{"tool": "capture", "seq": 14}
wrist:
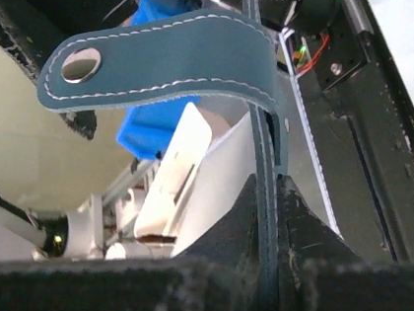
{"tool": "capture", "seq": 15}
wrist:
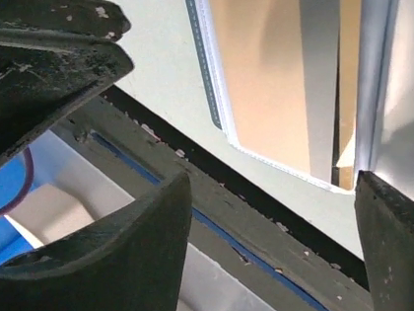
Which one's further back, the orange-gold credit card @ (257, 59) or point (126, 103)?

point (126, 103)

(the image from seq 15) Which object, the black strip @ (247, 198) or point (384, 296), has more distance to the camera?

black strip @ (247, 198)

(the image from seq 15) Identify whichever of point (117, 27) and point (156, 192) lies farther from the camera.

point (117, 27)

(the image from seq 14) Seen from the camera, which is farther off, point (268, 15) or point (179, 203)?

point (179, 203)

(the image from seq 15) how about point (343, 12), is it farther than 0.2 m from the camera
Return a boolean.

False

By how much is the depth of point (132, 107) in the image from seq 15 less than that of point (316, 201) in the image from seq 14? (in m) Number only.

0.234

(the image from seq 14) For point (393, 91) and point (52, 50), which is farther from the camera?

point (393, 91)

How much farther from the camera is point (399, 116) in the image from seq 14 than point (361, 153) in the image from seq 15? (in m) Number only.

0.279

